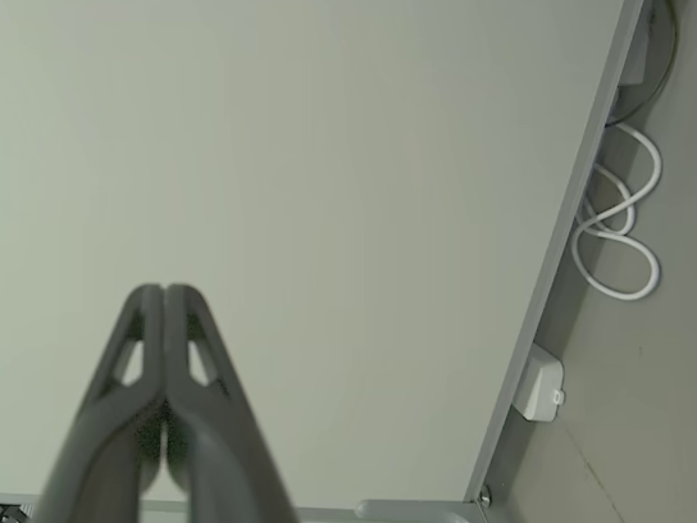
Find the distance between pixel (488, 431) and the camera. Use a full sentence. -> Pixel (488, 431) appears at a camera distance of 989 mm.
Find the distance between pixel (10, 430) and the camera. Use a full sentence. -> Pixel (10, 430) appears at a camera distance of 824 mm.
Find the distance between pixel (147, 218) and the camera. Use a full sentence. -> Pixel (147, 218) appears at a camera distance of 718 mm.
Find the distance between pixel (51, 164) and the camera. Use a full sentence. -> Pixel (51, 164) appears at a camera distance of 660 mm.
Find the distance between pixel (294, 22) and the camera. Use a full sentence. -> Pixel (294, 22) appears at a camera distance of 654 mm.
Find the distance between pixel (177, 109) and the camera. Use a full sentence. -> Pixel (177, 109) appears at a camera distance of 666 mm.
